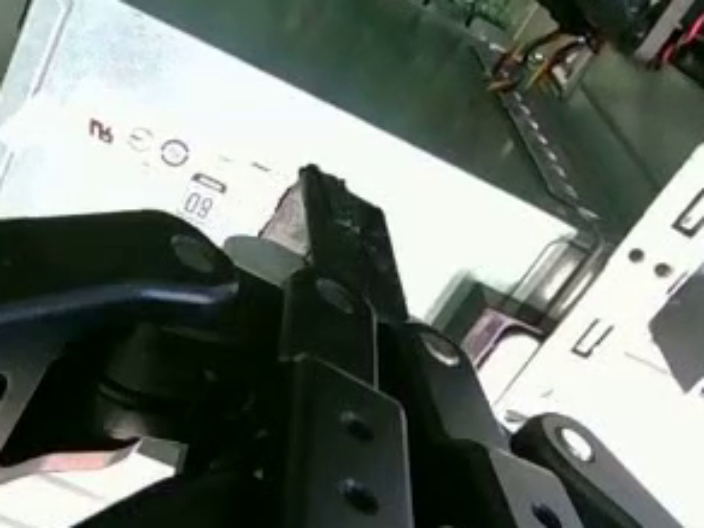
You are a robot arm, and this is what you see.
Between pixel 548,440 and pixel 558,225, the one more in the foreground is pixel 548,440.
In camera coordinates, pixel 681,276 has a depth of 0.222 m.
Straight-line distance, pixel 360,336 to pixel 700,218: 0.124 m.
